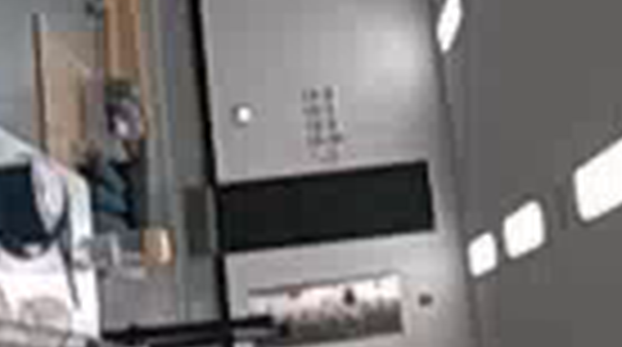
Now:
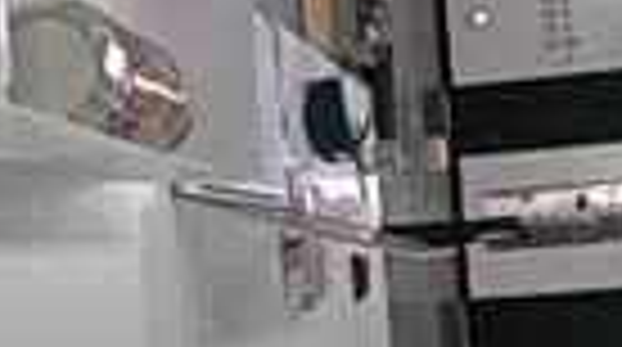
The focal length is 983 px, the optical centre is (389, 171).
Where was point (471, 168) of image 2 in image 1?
[236, 267]
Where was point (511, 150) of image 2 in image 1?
[277, 247]
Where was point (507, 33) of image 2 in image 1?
[271, 130]
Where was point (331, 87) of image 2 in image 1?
[20, 174]
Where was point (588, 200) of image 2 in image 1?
[355, 295]
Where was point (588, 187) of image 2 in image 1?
[354, 281]
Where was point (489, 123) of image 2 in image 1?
[254, 220]
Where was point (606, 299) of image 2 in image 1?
out of view
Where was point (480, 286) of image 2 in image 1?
out of view
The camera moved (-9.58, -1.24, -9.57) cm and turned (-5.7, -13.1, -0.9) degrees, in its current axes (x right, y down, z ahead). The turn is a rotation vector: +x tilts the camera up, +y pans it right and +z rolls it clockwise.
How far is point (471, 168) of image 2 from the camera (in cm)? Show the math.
In image 1: (236, 267)
Lens distortion: small
With the camera's turn undone = (236, 267) rotated by (5.7, 13.1, 0.9) degrees = (462, 167)
Parallax in x = 462 - 471 = -9 px, too small to triangulate
Estimated depth ≈ 1037.2 cm
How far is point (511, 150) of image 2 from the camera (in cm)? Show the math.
In image 1: (277, 247)
Lens distortion: small
With the camera's turn undone = (277, 247) rotated by (5.7, 13.1, 0.9) degrees = (503, 149)
Parallax in x = 503 - 511 = -8 px, too small to triangulate
Estimated depth ≈ 1029.2 cm
